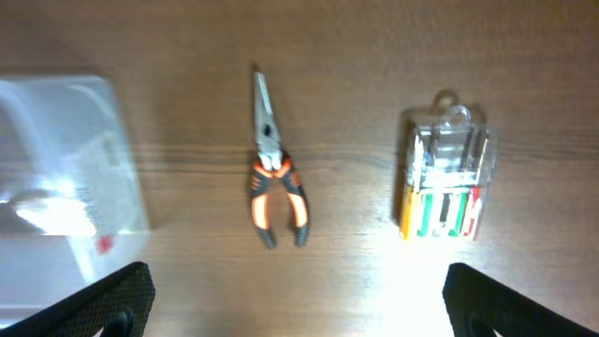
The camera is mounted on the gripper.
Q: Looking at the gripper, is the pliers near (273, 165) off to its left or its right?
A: Left.
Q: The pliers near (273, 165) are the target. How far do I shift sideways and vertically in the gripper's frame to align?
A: 2.1 cm to the left, then 3.6 cm down.
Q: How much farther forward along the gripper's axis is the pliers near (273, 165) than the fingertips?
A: 16.8 cm.
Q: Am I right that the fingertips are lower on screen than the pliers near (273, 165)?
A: Yes.
